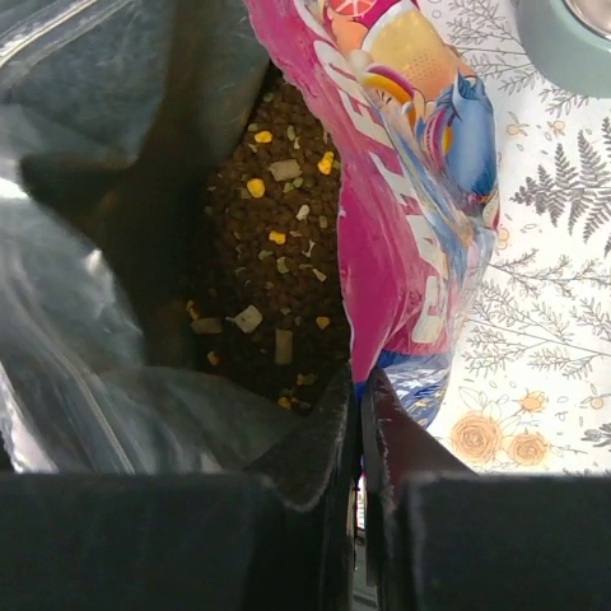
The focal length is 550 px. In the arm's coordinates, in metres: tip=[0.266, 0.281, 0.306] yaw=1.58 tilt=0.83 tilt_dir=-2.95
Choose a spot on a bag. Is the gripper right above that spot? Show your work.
Bag: at (75, 115)
Spot straight below the gripper: (438, 312)
Error right in the image ≈ -0.102 m
Error up in the image ≈ 0.083 m
Image right, in the arm's axes = (cos(yaw), sin(yaw)) = (cos(1.58), sin(1.58)) = (-0.009, 1.000)
Image up, in the arm's axes = (-sin(yaw), cos(yaw)) = (-1.000, -0.009)
Move = error right × image right + error up × image up = -0.102 × (-0.009, 1.000) + 0.083 × (-1.000, -0.009) = (-0.082, -0.103) m
Target = tip + move = (0.266, 0.281) + (-0.082, -0.103) = (0.184, 0.178) m
Distance to move = √((-0.082)² + (-0.103)²) = 0.132 m
Lined up (within 0.02 m)? 0.132 ≥ 0.02, so no
